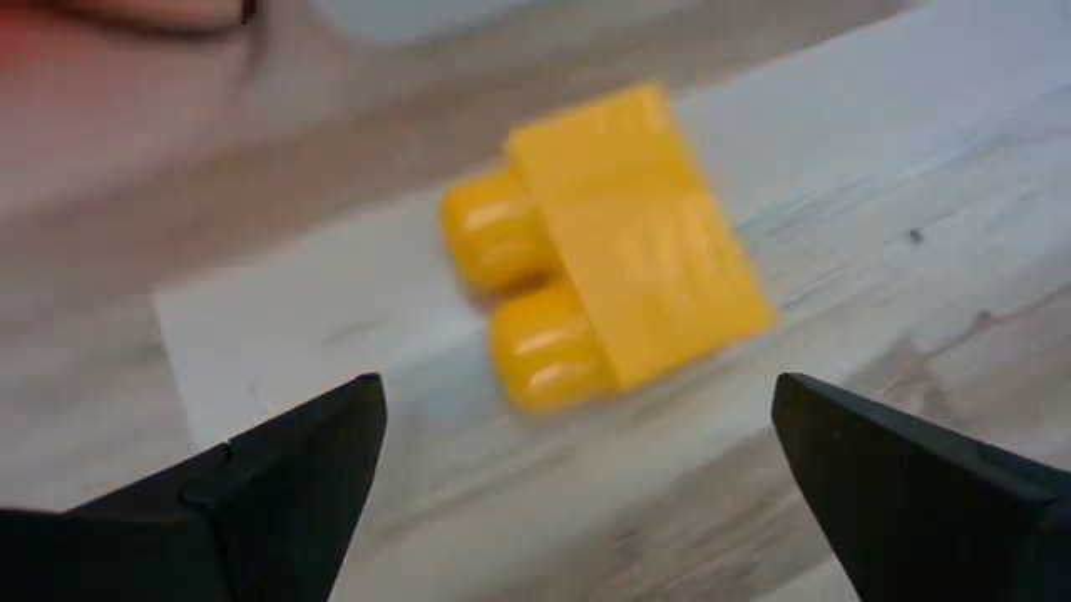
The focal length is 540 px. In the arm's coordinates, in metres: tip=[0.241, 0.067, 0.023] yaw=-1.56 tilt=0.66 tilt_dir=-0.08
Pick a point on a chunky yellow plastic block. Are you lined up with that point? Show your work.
Chunky yellow plastic block: at (593, 223)
Where the gripper would land if lowered vertically: (578, 410)
Error right in the picture ≈ 0.002 m
Error up in the picture ≈ 0.041 m
Picture right, in the arm's axes = (cos(yaw), sin(yaw)) = (cos(-1.56), sin(-1.56)) = (0.011, -1.000)
Picture up, in the arm's axes = (-sin(yaw), cos(yaw)) = (1.000, 0.011)
Move = error right × picture right + error up × picture up = 0.002 × (0.011, -1.000) + 0.041 × (1.000, 0.011) = (0.041, -0.002) m
New position = tip + move = (0.241, 0.067) + (0.041, -0.002) = (0.282, 0.065) m
Distance to move = √(0.041² + (-0.002)²) = 0.041 m
Lined up (within 0.02 m)? 0.041 ≥ 0.02, so no
